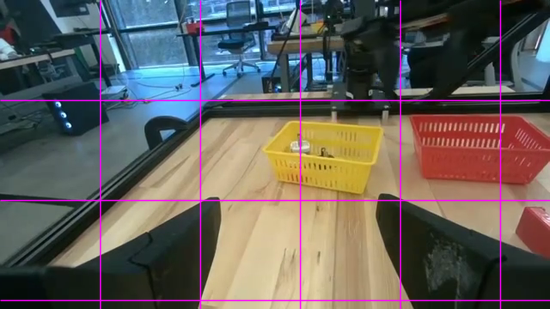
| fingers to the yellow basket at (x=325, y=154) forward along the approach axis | 27.3 centimeters. |
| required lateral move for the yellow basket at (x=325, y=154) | Right. |
